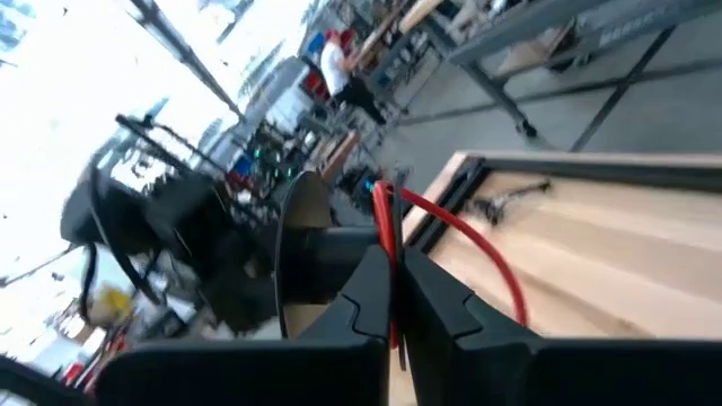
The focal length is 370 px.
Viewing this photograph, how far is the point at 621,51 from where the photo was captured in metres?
1.944

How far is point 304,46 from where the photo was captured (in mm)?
5041

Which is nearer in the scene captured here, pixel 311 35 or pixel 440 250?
pixel 440 250

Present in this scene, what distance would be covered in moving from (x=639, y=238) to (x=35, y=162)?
4562mm

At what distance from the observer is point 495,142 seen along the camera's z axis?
7.878 feet

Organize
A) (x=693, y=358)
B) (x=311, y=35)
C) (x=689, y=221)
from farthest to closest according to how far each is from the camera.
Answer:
(x=311, y=35) > (x=689, y=221) > (x=693, y=358)

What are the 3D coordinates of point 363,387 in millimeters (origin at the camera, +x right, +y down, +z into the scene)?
(0, 18, 34)

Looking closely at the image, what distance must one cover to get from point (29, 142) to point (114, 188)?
4083mm

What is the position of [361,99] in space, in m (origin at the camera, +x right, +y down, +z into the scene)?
(0.030, -1.328, 4.839)

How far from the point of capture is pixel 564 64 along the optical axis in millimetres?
2317

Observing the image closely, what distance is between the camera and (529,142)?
209.3cm

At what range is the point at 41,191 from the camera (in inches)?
143.09

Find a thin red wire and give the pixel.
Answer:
(388, 244)

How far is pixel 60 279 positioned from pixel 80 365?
0.942 meters

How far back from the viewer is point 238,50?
186.96 inches

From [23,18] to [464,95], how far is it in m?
3.254

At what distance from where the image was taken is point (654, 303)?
310mm

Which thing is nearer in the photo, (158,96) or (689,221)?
(689,221)
